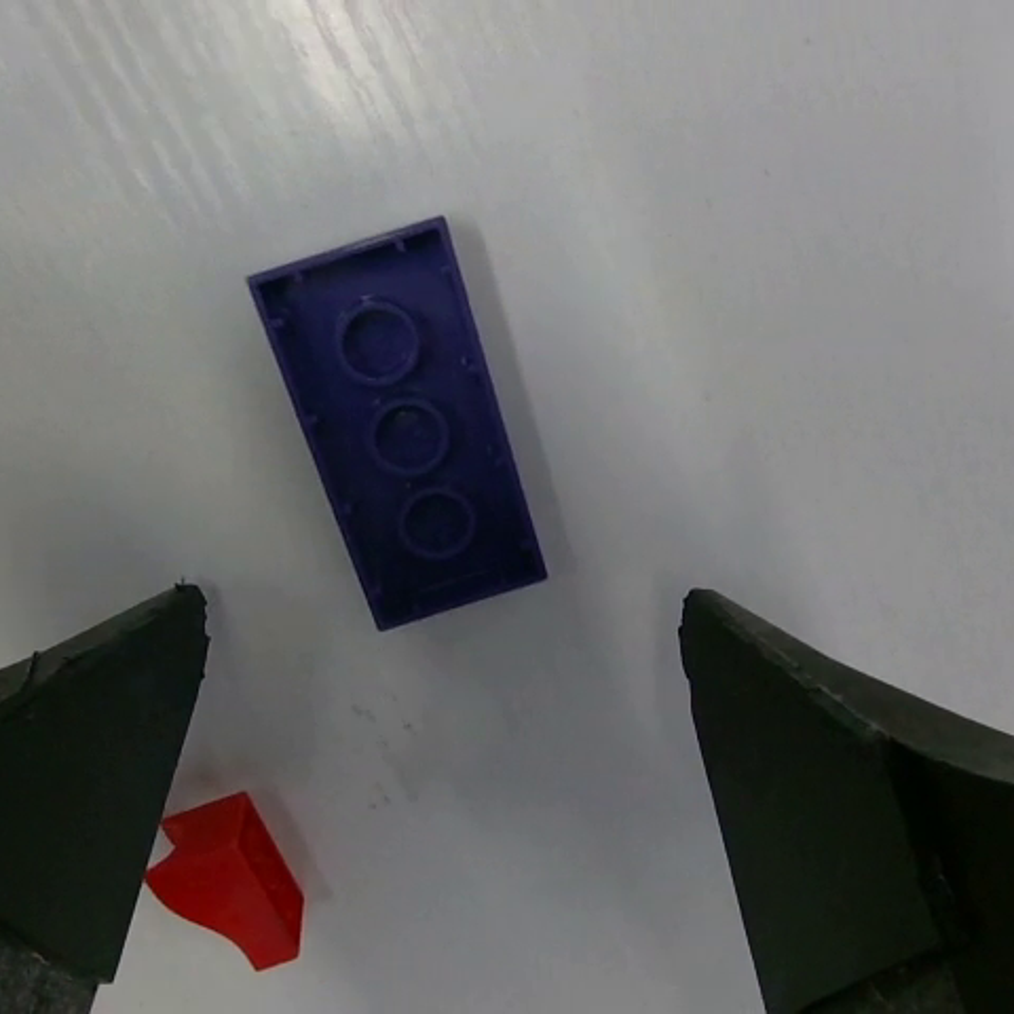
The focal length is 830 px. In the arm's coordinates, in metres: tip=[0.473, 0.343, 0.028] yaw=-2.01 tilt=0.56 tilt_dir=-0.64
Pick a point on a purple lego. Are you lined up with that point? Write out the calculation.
Purple lego: at (398, 423)
Spot straight below the gripper: (438, 600)
Error right in the picture ≈ -0.007 m
Error up in the picture ≈ 0.033 m
Picture right, in the arm's axes = (cos(yaw), sin(yaw)) = (cos(-2.01), sin(-2.01)) = (-0.425, -0.905)
Picture up, in the arm's axes = (-sin(yaw), cos(yaw)) = (0.905, -0.425)
Move = error right · picture right + error up · picture up = -0.007 · (-0.425, -0.905) + 0.033 · (0.905, -0.425) = (0.033, -0.008) m
Target = tip + move = (0.473, 0.343) + (0.033, -0.008) = (0.506, 0.335) m
Length of the move = √(0.033² + (-0.008)²) = 0.034 m
Lined up (within 0.02 m)? 0.034 ≥ 0.02, so no
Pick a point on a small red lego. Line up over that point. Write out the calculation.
Small red lego: at (227, 875)
Spot straight below the gripper: (438, 600)
Error right in the picture ≈ -0.043 m
Error up in the picture ≈ -0.055 m
Picture right, in the arm's axes = (cos(yaw), sin(yaw)) = (cos(-2.01), sin(-2.01)) = (-0.425, -0.905)
Picture up, in the arm's axes = (-sin(yaw), cos(yaw)) = (0.905, -0.425)
Move = error right · picture right + error up · picture up = -0.043 · (-0.425, -0.905) + (-0.055) · (0.905, -0.425) = (-0.032, 0.062) m
Target = tip + move = (0.473, 0.343) + (-0.032, 0.062) = (0.441, 0.405) m
Length of the move = √((-0.032)² + 0.062²) = 0.070 m
Already lined up (within 0.02 m)? 0.070 ≥ 0.02, so no
